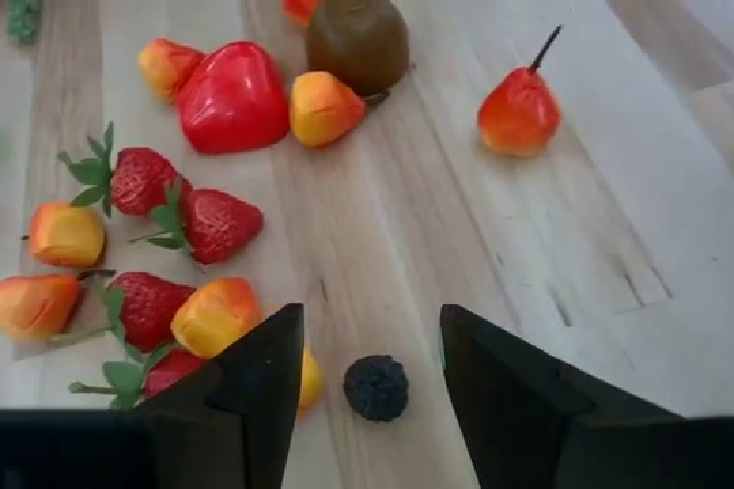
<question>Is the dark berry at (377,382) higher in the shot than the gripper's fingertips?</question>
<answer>no</answer>
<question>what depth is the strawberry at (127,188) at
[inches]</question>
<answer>7.5 inches</answer>
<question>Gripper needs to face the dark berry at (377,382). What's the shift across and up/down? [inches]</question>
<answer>0.2 inches right, then 1.5 inches down</answer>
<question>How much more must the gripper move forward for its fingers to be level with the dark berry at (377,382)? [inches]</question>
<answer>1.0 inches</answer>
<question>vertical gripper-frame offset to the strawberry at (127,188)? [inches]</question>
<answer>0.5 inches up</answer>
